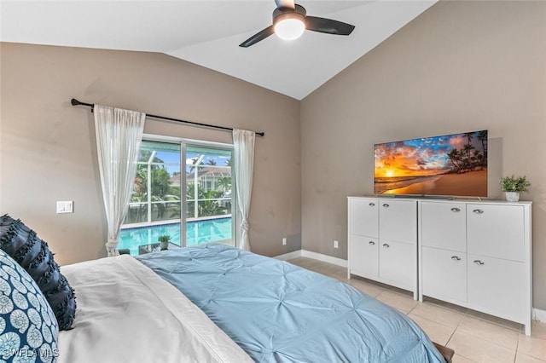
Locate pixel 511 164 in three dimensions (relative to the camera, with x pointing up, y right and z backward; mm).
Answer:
(173, 2480, -2762)

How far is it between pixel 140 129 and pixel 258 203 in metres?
1.99

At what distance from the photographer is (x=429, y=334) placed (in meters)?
2.39

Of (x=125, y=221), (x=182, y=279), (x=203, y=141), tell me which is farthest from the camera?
(x=203, y=141)

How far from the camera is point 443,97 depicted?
3.20 m

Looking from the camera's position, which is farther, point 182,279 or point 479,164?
point 479,164

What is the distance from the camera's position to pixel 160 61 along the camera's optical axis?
10.5 feet

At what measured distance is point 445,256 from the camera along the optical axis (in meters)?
2.81

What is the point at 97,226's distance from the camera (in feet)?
9.06

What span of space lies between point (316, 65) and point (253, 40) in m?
1.82

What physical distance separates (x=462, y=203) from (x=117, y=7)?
3.54 m

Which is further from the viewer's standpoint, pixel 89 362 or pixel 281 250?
pixel 281 250

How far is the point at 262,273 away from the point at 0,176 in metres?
2.45

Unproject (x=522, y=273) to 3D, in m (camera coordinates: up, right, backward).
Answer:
(-0.83, 2.23, -2.37)

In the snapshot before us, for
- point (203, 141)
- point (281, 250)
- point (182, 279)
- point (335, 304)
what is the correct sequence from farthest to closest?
point (281, 250) → point (203, 141) → point (182, 279) → point (335, 304)

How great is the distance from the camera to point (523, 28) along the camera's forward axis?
8.78ft

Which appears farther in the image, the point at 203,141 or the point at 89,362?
the point at 203,141

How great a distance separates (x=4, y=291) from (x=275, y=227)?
3.80m

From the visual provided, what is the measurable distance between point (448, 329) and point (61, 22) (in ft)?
14.1

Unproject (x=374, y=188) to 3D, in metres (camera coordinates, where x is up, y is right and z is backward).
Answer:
(-0.10, 1.39, -3.62)

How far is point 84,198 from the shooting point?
2.69 m

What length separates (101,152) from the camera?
271 centimetres

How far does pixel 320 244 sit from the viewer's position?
14.8 feet
